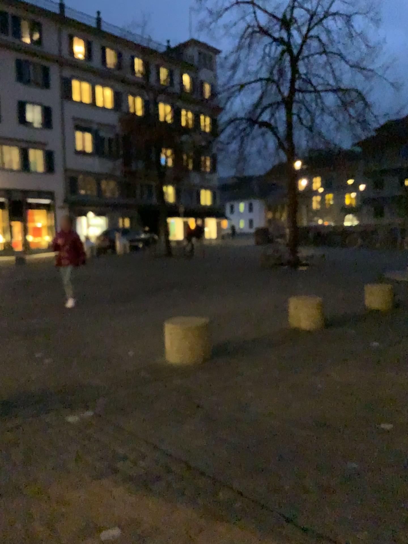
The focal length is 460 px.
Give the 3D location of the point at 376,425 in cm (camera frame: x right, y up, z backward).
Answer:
(123, -113, -323)

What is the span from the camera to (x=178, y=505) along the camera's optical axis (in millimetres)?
2254

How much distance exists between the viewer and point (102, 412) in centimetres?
344

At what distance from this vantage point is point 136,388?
398 cm

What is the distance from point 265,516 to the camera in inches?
86.3

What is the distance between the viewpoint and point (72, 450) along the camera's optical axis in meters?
2.83

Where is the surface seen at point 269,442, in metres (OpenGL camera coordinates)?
(0.44, -1.15, -2.97)

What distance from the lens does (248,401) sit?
3688 millimetres

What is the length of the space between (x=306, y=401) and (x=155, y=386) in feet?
4.28

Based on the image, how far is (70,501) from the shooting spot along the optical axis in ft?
7.51

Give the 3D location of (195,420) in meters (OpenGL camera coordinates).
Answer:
(-0.06, -1.12, -3.31)

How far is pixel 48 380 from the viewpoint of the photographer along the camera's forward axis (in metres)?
4.16

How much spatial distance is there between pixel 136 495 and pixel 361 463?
1332mm

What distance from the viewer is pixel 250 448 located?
2.88 m

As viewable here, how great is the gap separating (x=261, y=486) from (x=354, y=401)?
1529 millimetres
